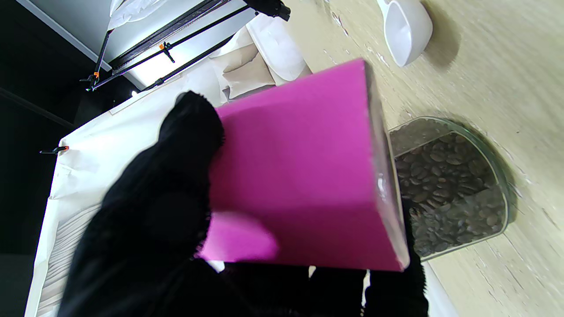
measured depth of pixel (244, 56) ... 95.3 cm
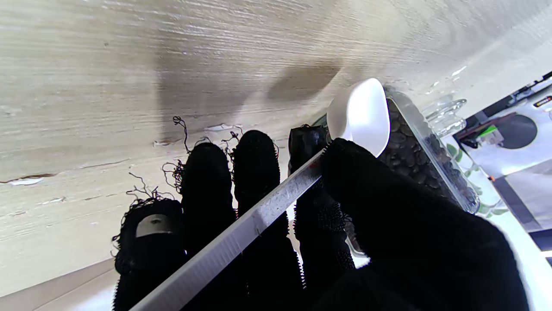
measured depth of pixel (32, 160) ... 10.7 cm
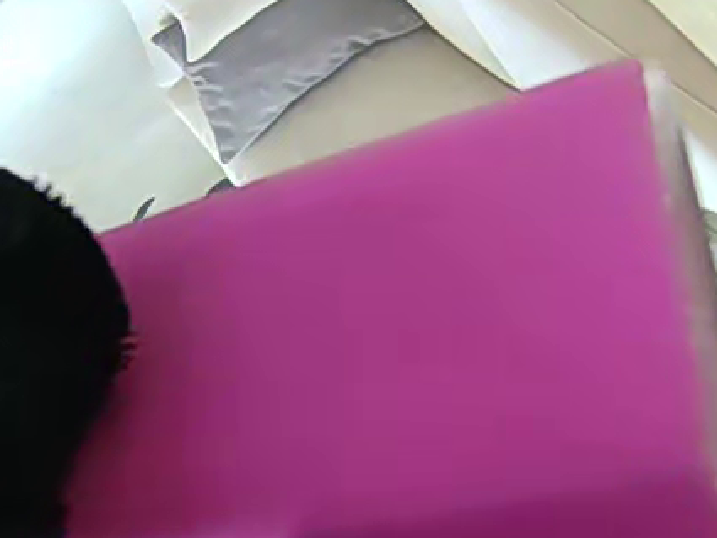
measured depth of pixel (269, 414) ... 8.2 cm
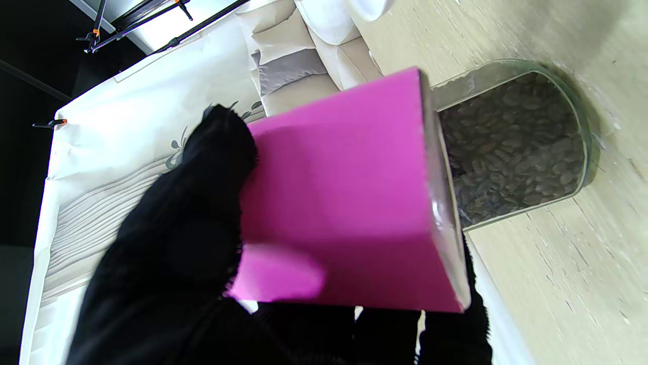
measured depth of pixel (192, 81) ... 90.9 cm
